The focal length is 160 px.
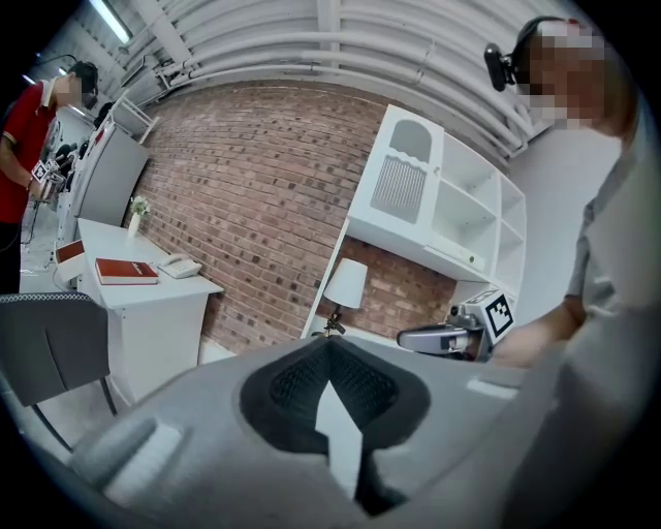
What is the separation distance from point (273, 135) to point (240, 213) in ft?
1.950

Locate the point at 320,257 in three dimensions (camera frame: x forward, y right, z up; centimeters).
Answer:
(83.3, -5.4, 1.8)

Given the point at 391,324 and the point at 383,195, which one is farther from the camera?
the point at 391,324

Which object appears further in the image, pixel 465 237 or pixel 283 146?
pixel 283 146

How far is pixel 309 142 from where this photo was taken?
2.831ft

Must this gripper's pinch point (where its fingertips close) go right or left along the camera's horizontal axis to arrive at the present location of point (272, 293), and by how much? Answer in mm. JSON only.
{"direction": "left", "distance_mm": 333}

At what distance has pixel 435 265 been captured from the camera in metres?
0.661

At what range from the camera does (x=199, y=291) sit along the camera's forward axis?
24.81 inches

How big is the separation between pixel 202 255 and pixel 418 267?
1319mm

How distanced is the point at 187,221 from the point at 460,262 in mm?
1568

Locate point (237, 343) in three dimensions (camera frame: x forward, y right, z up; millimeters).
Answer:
(813, -578, -510)

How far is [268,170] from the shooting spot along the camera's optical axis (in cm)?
85.3

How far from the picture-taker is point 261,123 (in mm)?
873

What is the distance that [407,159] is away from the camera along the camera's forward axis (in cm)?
51.9

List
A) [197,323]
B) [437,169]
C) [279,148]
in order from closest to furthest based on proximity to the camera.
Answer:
[437,169]
[197,323]
[279,148]

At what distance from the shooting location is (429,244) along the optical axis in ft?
1.688

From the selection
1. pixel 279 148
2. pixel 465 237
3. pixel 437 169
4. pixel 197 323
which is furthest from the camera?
pixel 279 148

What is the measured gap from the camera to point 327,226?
0.840 meters

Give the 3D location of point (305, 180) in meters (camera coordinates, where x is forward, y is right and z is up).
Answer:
(0.851, -0.150, 0.477)

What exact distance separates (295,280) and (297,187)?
21.06 inches

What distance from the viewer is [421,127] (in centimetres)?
53.0

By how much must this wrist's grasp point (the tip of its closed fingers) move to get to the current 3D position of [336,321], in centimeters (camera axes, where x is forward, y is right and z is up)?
(53.0, 1.5, -20.6)

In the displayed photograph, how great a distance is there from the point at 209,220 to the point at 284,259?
0.589 m

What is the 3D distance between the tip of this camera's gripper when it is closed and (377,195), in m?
0.524

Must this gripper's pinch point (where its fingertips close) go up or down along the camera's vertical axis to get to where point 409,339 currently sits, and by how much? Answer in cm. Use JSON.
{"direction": "down", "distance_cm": 5.3}

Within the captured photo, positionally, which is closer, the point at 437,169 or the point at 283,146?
the point at 437,169

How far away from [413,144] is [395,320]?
886mm
